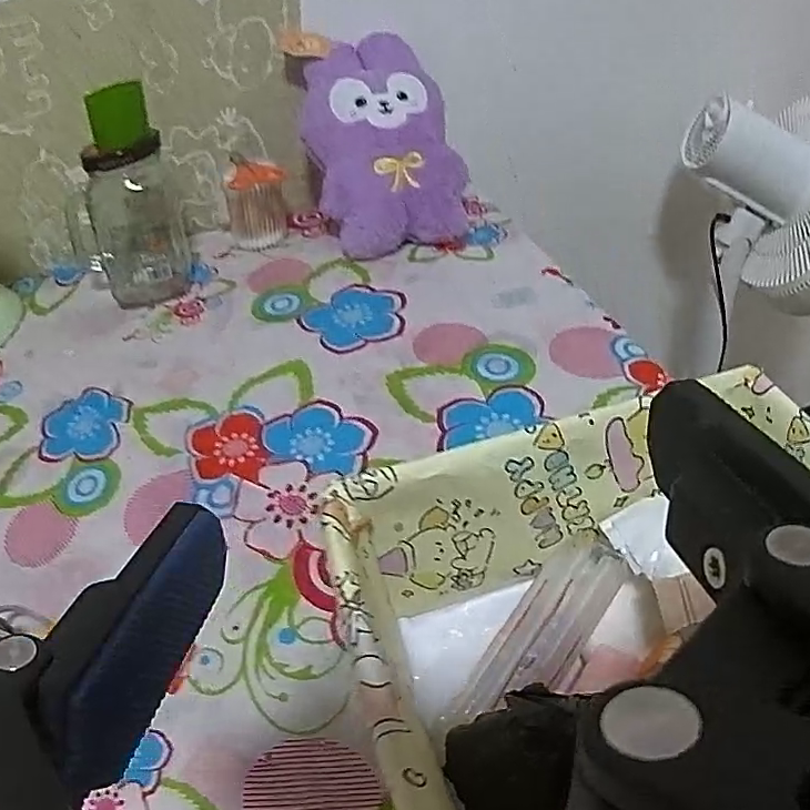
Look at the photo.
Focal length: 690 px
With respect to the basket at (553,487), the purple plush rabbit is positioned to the left in the frame.
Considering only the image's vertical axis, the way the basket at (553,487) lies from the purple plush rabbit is down.
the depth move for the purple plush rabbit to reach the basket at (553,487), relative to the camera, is closer
